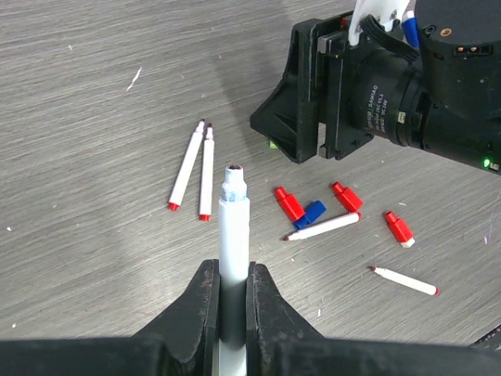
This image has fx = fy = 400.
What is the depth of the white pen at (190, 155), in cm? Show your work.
Real span ≈ 8.6 cm
Opposite edges: (172, 210), (202, 119)
Apparent span = √((202 − 172)² + (210 − 119)²) = 96 px
Depth = focal length × real span ÷ apparent span = 400 × 8.6 ÷ 96 = 35.8 cm
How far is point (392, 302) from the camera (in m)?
0.411
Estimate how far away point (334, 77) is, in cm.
26.1
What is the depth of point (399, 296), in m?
0.414
